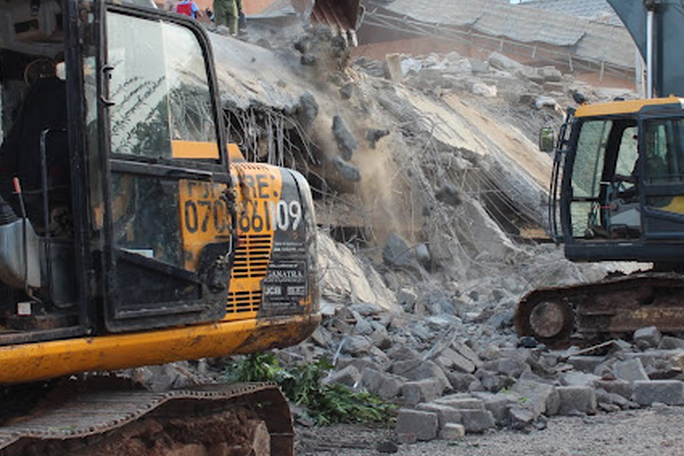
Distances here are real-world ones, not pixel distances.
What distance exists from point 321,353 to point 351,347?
29cm

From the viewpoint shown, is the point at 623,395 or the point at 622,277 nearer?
the point at 623,395

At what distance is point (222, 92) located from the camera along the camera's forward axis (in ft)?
48.1

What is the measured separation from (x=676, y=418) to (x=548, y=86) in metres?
16.4

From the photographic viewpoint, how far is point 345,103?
56.8 feet

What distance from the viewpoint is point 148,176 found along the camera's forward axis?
19.1 ft

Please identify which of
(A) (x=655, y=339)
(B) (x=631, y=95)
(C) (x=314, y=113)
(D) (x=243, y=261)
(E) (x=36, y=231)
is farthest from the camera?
(B) (x=631, y=95)

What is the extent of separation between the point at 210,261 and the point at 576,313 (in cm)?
801

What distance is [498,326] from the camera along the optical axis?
14142 millimetres

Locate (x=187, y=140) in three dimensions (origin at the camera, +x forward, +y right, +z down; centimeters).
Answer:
(609, -75, -42)

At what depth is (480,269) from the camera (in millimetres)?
16928

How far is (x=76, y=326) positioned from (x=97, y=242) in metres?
0.37

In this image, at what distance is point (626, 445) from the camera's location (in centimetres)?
791

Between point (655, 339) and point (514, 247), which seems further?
point (514, 247)

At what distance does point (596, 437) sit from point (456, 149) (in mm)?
10284

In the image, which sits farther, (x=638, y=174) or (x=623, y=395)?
(x=638, y=174)

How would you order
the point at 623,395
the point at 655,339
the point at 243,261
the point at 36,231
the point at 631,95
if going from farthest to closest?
the point at 631,95 → the point at 655,339 → the point at 623,395 → the point at 243,261 → the point at 36,231

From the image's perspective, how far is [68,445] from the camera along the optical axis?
18.2 ft

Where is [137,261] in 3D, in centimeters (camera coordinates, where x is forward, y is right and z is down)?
(577, -93, 15)

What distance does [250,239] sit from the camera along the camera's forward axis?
21.6 feet

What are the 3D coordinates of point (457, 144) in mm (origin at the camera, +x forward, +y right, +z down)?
(18501, 1721, -1242)

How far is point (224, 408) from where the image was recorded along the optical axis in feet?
22.2

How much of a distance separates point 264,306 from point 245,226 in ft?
1.49
